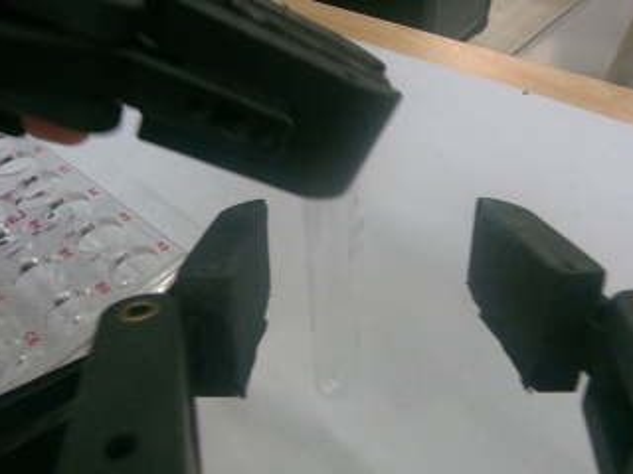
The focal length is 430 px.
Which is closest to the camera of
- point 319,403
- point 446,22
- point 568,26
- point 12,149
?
point 319,403

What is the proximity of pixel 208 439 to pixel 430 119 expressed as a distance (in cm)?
26.6

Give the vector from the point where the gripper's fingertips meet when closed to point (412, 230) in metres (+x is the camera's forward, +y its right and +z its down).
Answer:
(0.140, 0.042, -0.011)

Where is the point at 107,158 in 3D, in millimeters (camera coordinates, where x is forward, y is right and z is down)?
(315, -149, -56)

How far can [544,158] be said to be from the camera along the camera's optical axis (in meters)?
0.289

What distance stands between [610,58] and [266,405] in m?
2.243

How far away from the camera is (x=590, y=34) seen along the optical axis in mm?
1964

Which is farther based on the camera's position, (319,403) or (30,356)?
(319,403)

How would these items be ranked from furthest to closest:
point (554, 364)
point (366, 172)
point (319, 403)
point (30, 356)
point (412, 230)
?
point (366, 172) → point (412, 230) → point (319, 403) → point (30, 356) → point (554, 364)

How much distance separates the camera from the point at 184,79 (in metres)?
0.064

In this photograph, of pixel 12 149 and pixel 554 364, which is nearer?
pixel 554 364

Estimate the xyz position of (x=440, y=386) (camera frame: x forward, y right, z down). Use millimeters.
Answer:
(188, 55, 66)

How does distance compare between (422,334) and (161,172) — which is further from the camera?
(161,172)

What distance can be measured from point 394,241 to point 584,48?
85.92 inches

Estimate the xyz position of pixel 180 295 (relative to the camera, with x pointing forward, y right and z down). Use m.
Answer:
(0.072, -0.022, 0.010)

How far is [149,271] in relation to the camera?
0.494 feet

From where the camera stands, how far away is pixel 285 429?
180mm

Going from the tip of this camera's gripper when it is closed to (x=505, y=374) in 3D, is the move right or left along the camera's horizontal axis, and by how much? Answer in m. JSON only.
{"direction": "right", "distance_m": 0.070}

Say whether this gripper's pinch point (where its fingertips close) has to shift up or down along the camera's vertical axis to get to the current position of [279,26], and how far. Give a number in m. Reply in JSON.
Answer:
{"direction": "up", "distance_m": 0.045}

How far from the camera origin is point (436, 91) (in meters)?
0.356

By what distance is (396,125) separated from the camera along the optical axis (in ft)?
1.068

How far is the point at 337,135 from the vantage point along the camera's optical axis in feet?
0.239

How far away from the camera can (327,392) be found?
0.622ft

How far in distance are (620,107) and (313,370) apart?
0.362 metres

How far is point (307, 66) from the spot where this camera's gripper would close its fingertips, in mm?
58

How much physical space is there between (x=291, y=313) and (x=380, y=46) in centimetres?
35.6

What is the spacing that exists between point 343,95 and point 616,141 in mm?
317
